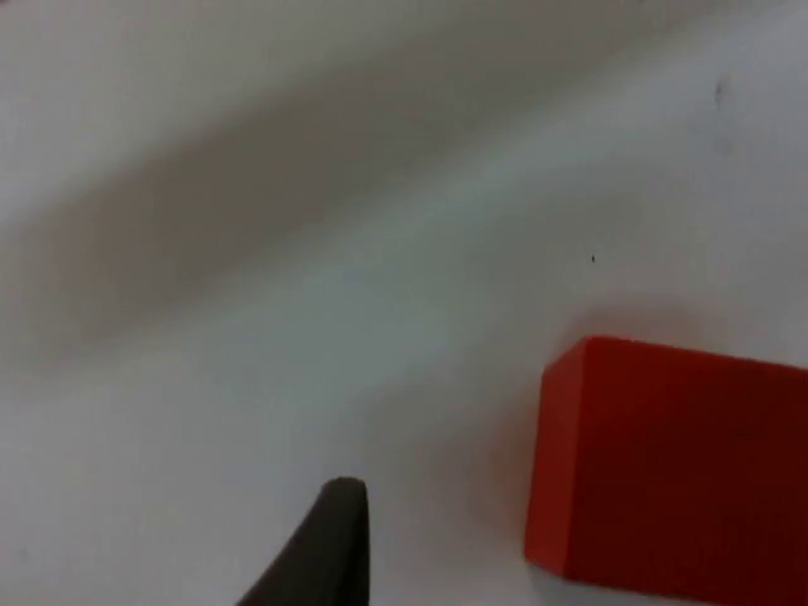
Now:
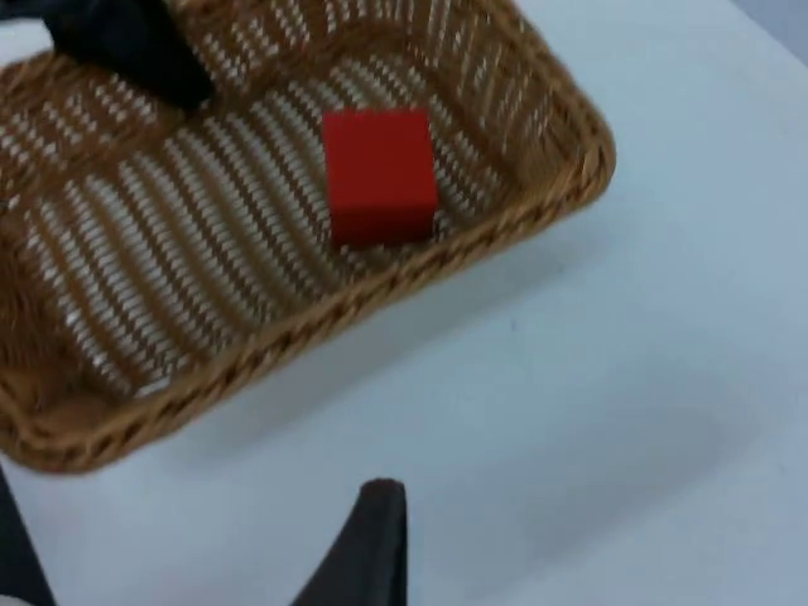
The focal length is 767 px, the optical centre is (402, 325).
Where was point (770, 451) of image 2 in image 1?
out of view
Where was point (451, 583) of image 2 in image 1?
out of view
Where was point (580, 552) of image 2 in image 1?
out of view
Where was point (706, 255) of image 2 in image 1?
out of view
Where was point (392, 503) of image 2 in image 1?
on the gripper
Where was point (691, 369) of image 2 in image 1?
out of view
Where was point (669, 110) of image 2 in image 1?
out of view
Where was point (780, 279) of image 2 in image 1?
out of view
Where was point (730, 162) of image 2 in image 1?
out of view
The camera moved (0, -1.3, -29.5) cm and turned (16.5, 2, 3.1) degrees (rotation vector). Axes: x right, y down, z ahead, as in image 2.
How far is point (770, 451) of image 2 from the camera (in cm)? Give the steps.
Match in image 1: out of view, so can't triangulate
Depth ≈ 49.4 cm
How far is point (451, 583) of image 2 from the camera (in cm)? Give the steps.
Match in image 1: out of view, so can't triangulate
Depth ≈ 45.1 cm
